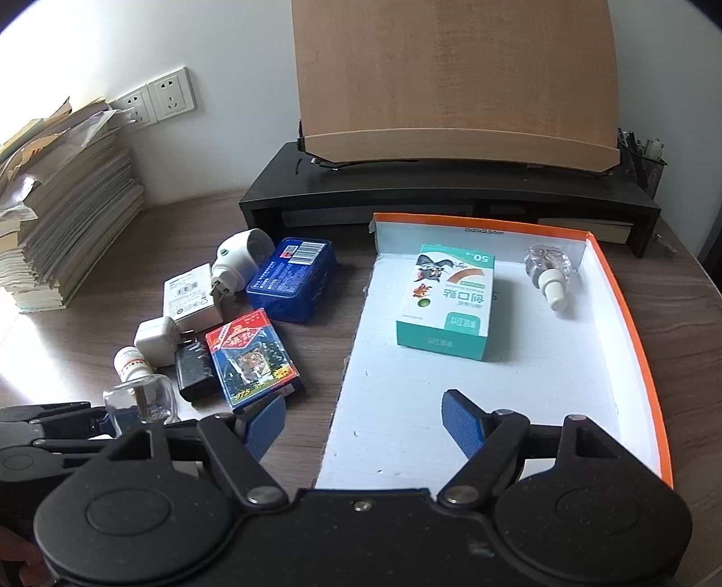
### Compare the depth of the point at (160, 331) and the black monitor riser @ (451, 190). Which is farther?
the black monitor riser @ (451, 190)

### Compare the depth of the point at (232, 194) and the wooden book stand @ (456, 77). Which is farther?
the point at (232, 194)

### Compare the depth of the point at (598, 421) and the point at (90, 329). Which is farther?
the point at (90, 329)

### Compare the depth of the point at (474, 80) and the point at (555, 564). Which is farther?
the point at (474, 80)

### does the camera sit more than 600 millimeters from the point at (574, 166)
no

